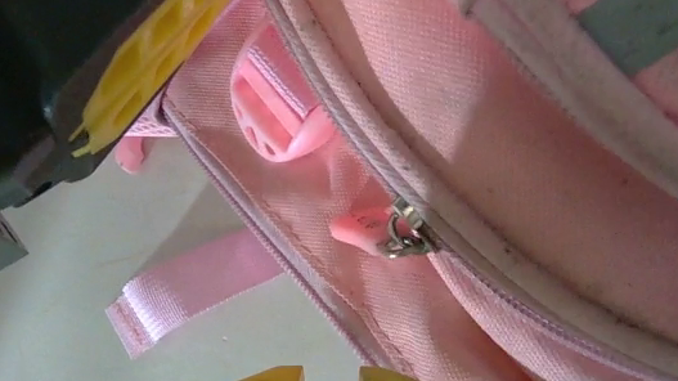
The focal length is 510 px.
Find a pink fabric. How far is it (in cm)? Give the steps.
Location: (188, 285)
Opposite edges: (174, 259), (204, 310)
Apparent size = √((204 − 174)² + (310 − 259)²) = 59 px
Real size ≈ 2.5 cm
Distance = focal length × real size / apparent size = 510 × 2.5 / 59 = 21.6 cm
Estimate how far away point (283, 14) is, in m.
0.10
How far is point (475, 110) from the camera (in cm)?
8.3
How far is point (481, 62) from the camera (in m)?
0.08
